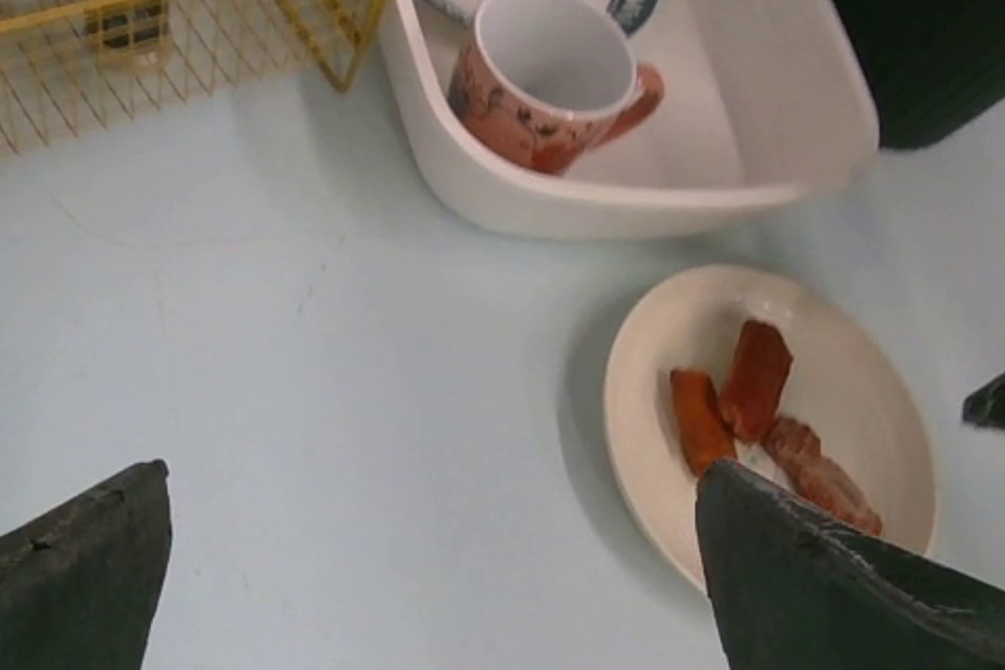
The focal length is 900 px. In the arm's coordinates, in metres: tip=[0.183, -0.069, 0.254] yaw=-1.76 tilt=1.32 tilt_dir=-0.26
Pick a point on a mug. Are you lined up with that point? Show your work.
Mug: pixel (555, 42)
Going straight down, the gripper lands at: (264, 665)
Error right in the image: about 0.108 m
Error up in the image: about 0.285 m
Image right, in the arm's axes = (cos(yaw), sin(yaw)) = (cos(-1.76), sin(-1.76)) = (-0.188, -0.982)
Image up, in the arm's axes = (-sin(yaw), cos(yaw)) = (0.982, -0.188)
Move = error right * image right + error up * image up = 0.108 * (-0.188, -0.982) + 0.285 * (0.982, -0.188) = (0.260, -0.160) m
New position = tip + move = (0.183, -0.069) + (0.260, -0.160) = (0.443, -0.229) m
Distance to move = sqrt(0.260^2 + (-0.160)^2) = 0.305 m
Lined up (within 0.02 m)? 0.305 >= 0.02, so no
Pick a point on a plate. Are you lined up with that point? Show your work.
Plate: pixel (844, 394)
Going straight down, the gripper lands at: (264, 665)
Error right in the image: about 0.320 m
Error up in the image: about 0.160 m
Image right, in the arm's axes = (cos(yaw), sin(yaw)) = (cos(-1.76), sin(-1.76)) = (-0.188, -0.982)
Image up, in the arm's axes = (-sin(yaw), cos(yaw)) = (0.982, -0.188)
Move = error right * image right + error up * image up = 0.320 * (-0.188, -0.982) + 0.160 * (0.982, -0.188) = (0.097, -0.344) m
New position = tip + move = (0.183, -0.069) + (0.097, -0.344) = (0.280, -0.413) m
Distance to move = sqrt(0.097^2 + (-0.344)^2) = 0.357 m
Lined up (within 0.02 m)? 0.357 >= 0.02, so no
